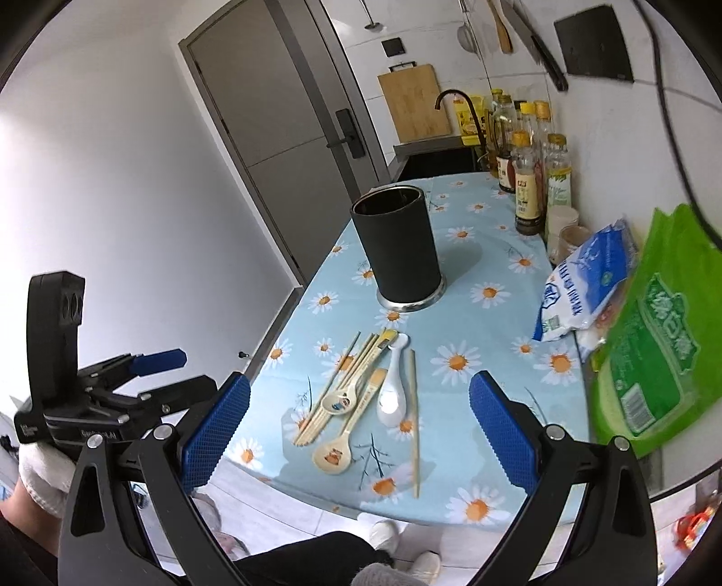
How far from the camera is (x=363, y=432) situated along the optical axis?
299mm

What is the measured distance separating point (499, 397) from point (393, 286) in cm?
32.8

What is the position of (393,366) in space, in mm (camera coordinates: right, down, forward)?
(45, 85, 341)

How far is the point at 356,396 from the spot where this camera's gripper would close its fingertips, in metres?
0.217

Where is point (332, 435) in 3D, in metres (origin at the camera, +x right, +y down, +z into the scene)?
(-0.031, 0.165, 0.307)

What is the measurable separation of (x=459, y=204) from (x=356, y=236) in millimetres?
272

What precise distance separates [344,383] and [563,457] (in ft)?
1.058

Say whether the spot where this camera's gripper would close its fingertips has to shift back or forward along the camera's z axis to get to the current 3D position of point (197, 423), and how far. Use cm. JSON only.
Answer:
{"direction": "back", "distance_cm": 5.5}

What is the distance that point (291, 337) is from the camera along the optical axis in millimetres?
469

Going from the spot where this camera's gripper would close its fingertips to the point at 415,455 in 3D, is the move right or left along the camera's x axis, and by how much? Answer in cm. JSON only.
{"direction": "right", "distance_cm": 6.0}

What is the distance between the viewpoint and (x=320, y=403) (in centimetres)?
34.8

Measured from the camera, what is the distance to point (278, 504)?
984mm

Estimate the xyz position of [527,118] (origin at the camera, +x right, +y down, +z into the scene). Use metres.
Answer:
(0.333, -0.354, 0.380)

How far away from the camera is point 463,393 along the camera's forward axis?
0.293 meters

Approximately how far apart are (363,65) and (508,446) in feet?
4.682

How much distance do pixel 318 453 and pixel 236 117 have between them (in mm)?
1756

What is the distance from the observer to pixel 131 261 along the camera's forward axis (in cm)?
100.5

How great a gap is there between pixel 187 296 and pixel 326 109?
1245 millimetres

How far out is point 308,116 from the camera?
1223 millimetres

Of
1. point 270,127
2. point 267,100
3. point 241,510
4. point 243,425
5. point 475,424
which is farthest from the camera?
point 270,127

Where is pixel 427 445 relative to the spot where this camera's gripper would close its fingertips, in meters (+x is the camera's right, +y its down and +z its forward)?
(0.074, 0.120, 0.133)

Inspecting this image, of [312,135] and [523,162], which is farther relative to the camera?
[312,135]

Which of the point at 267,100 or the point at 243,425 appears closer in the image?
the point at 243,425

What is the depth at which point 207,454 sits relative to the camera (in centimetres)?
7.2

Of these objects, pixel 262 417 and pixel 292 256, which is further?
pixel 292 256

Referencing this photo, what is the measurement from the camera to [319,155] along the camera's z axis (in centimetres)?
138.3

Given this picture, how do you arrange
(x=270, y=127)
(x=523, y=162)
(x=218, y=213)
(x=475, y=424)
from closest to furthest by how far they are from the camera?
(x=475, y=424)
(x=523, y=162)
(x=270, y=127)
(x=218, y=213)
